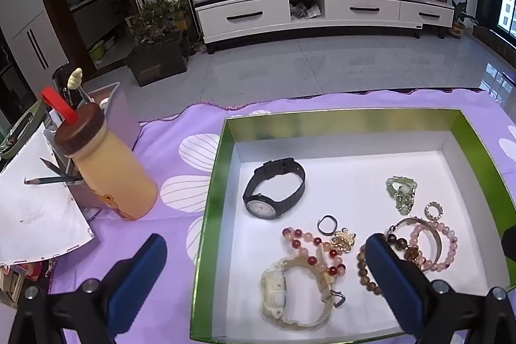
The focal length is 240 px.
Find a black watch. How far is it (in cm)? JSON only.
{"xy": [261, 206], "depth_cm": 23.4}
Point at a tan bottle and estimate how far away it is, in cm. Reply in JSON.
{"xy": [109, 169], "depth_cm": 21.8}
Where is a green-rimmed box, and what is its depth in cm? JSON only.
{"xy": [349, 151], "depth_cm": 27.7}
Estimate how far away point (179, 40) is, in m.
1.32
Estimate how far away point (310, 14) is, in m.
1.44
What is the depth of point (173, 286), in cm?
21.3
